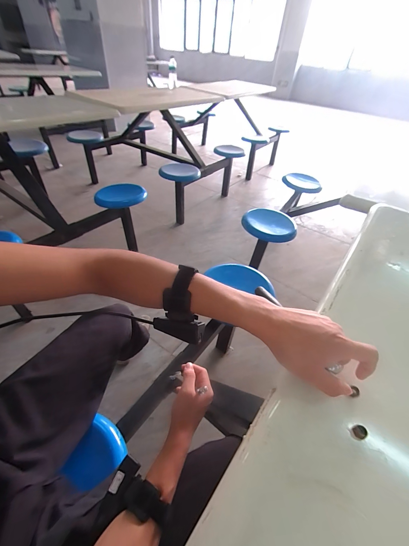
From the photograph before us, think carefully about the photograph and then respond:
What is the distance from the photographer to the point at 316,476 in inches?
9.14

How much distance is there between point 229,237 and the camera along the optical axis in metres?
1.897

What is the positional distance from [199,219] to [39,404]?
1.803 metres

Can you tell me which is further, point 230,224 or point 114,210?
point 230,224

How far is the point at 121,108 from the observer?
1.431m

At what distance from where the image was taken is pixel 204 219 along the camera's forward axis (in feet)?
6.975

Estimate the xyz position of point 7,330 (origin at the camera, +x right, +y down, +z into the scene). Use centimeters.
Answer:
(-96.5, 28.0, 115.5)

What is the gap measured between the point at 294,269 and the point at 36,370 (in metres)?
1.562

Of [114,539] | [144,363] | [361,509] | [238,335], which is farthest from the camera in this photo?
[238,335]

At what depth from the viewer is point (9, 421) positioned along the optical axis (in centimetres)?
40.7

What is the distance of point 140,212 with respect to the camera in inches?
78.86

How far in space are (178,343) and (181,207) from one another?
1.144 m

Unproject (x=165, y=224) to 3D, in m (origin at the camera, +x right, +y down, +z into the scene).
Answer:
(-0.321, -0.394, 1.922)

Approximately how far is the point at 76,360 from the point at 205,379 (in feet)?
0.971

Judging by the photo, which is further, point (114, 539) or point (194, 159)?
point (194, 159)

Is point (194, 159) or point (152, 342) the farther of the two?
point (194, 159)

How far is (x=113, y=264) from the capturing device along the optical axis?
30.2 cm

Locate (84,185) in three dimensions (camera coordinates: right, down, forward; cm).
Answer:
(-116.4, -84.8, 228.1)

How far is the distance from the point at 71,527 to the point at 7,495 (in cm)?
10.2

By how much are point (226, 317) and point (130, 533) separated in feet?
0.986

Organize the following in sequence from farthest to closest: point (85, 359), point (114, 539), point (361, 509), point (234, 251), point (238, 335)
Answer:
1. point (234, 251)
2. point (238, 335)
3. point (85, 359)
4. point (114, 539)
5. point (361, 509)

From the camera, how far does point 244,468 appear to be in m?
0.238

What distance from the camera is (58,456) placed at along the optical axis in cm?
44.1
